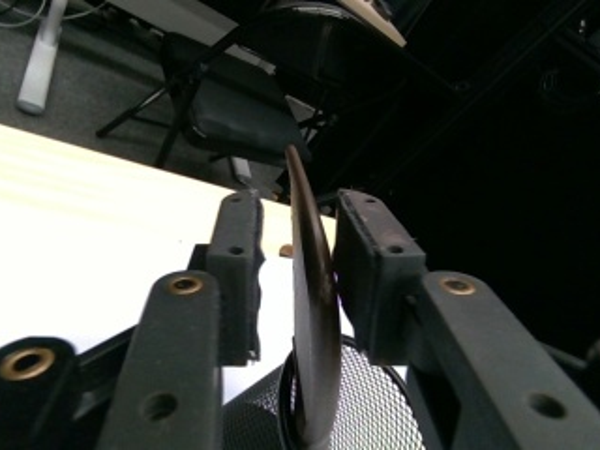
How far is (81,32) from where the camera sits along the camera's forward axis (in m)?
1.539

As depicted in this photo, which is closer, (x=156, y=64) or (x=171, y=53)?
(x=171, y=53)

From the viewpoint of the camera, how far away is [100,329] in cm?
23.1

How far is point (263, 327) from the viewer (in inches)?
12.33

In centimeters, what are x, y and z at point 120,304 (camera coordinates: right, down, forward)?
(-11.3, 5.0, 24.8)

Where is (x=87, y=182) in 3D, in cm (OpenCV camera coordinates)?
(-17.0, -3.4, 31.3)

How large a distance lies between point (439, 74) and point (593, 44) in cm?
36.2

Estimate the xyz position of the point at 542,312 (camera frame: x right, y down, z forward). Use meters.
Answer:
(0.610, 0.220, 1.066)

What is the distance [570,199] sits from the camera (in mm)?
1059

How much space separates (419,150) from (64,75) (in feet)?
3.961

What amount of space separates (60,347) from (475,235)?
1.282 metres

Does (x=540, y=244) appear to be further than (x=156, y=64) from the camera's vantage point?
No

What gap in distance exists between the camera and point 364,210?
0.099 metres

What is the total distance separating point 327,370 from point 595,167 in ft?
3.899

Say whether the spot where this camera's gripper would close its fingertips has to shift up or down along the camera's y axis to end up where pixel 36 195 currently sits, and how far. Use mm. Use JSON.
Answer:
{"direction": "up", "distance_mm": 23}

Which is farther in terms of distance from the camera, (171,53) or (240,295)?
(171,53)

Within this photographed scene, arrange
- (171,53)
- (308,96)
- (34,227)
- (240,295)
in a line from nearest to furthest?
(240,295) → (34,227) → (171,53) → (308,96)

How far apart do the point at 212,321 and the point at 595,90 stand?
126.9 centimetres

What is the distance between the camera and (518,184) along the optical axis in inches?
45.44

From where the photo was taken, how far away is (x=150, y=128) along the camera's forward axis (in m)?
1.436

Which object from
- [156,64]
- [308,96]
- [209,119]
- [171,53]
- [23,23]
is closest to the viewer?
[209,119]

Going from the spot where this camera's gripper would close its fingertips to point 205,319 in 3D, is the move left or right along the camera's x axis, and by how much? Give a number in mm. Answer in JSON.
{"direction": "left", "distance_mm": 17}

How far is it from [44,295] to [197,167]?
127.4 cm

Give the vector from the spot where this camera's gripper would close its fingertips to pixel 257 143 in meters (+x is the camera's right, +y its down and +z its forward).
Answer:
(-0.107, -0.201, 0.880)

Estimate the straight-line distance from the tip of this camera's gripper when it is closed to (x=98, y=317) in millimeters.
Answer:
181

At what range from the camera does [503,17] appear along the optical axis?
44.68 inches

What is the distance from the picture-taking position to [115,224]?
30.6 centimetres
